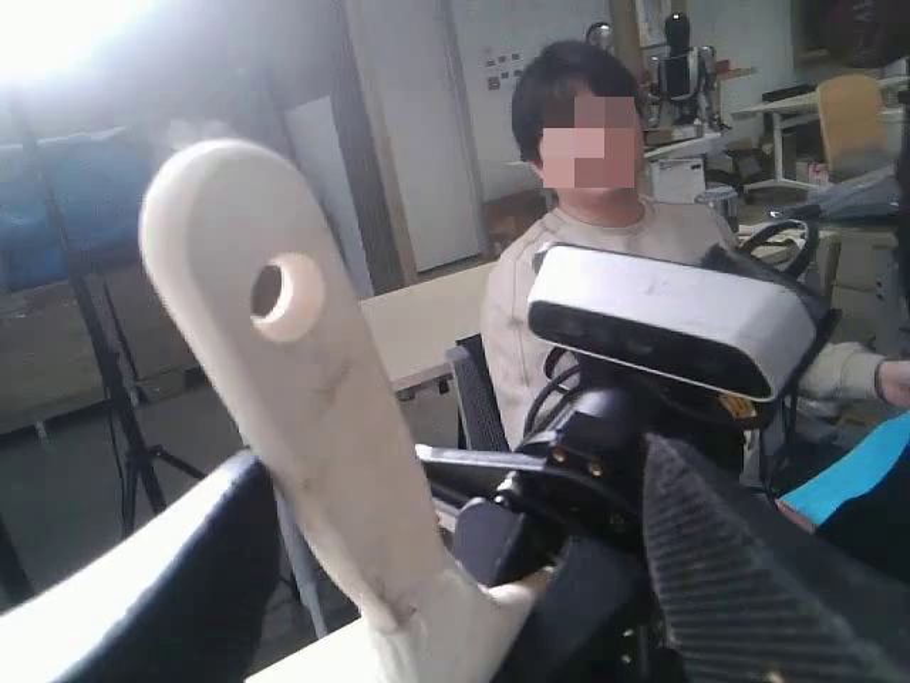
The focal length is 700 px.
lateral delta fingertips to the paint brush located at <306, 386>
Left 24 millimeters.
